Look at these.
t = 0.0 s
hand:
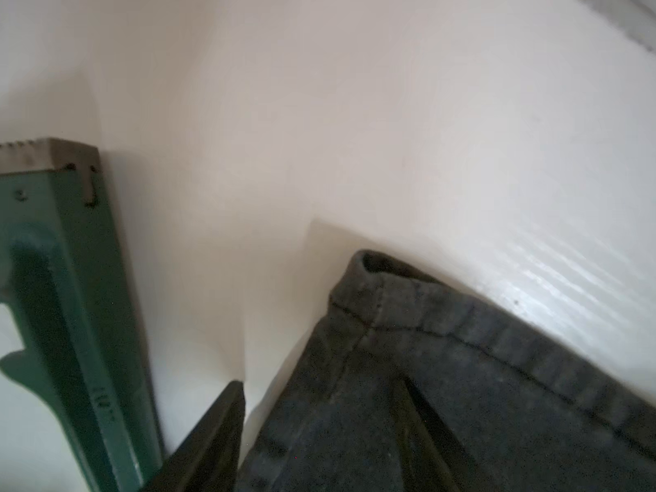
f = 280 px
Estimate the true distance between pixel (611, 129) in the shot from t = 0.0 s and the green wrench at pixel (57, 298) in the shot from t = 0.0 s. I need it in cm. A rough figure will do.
approx. 17 cm

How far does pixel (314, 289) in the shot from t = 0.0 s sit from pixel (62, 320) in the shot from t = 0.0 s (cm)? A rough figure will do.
approx. 8 cm

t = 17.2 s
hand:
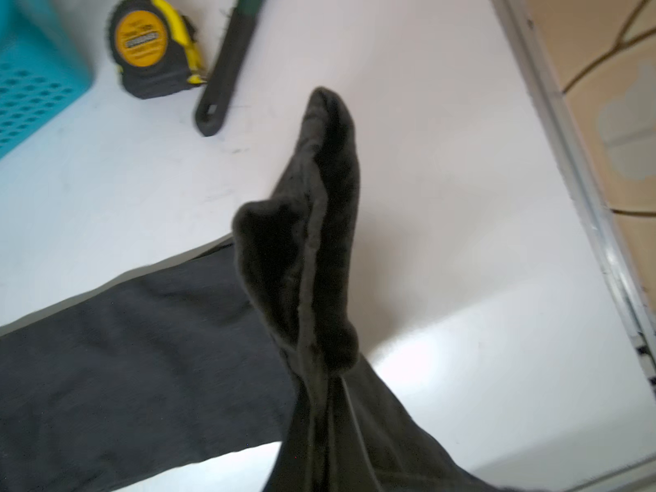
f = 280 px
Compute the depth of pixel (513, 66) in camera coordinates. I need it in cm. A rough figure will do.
approx. 25 cm

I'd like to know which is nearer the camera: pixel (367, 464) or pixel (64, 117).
pixel (367, 464)

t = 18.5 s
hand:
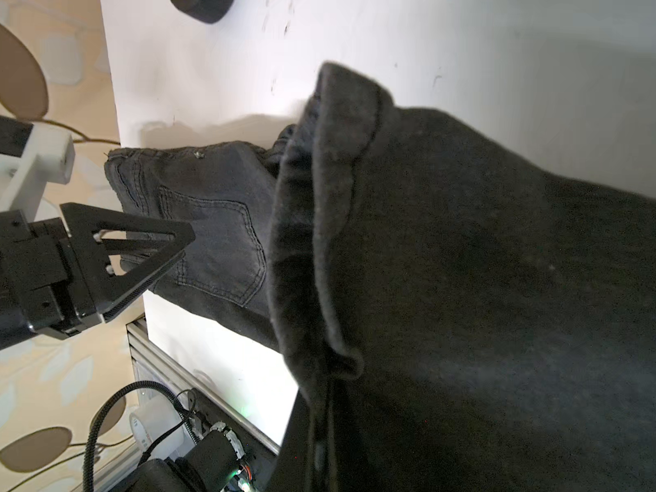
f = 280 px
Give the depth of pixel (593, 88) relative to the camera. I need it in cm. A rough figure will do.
approx. 14 cm

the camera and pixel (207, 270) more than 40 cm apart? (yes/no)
no

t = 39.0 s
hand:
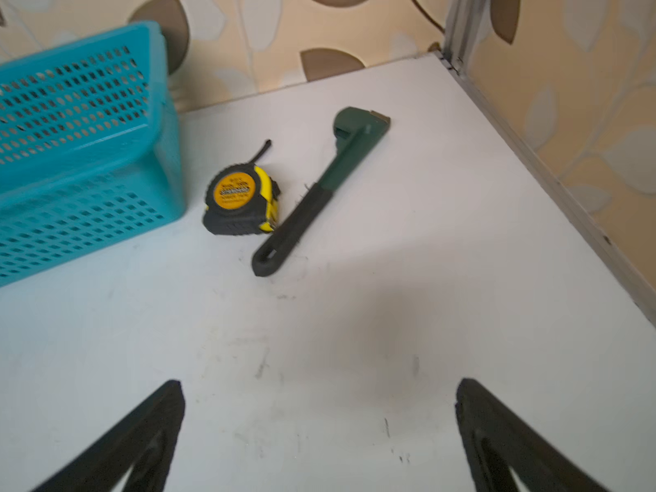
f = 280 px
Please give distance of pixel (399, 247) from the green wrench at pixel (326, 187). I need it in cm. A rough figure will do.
approx. 9 cm

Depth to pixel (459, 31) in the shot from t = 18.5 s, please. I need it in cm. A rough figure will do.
approx. 16 cm

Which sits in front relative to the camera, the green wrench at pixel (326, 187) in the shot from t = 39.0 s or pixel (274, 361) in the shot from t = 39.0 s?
pixel (274, 361) in the shot from t = 39.0 s

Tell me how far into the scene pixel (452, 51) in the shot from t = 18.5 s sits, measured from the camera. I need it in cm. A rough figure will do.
approx. 16 cm

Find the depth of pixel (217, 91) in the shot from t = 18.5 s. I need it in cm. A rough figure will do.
approx. 26 cm

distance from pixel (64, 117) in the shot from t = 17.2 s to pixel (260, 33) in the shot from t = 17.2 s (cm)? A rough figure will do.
approx. 20 cm

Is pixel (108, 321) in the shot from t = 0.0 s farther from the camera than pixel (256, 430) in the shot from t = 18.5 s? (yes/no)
no

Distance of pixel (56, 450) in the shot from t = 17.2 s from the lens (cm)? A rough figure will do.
approx. 26 cm

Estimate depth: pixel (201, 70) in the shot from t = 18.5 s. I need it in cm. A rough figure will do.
approx. 26 cm

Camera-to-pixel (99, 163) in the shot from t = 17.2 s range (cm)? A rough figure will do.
approx. 25 cm

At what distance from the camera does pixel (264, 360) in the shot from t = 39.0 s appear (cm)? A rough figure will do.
approx. 22 cm

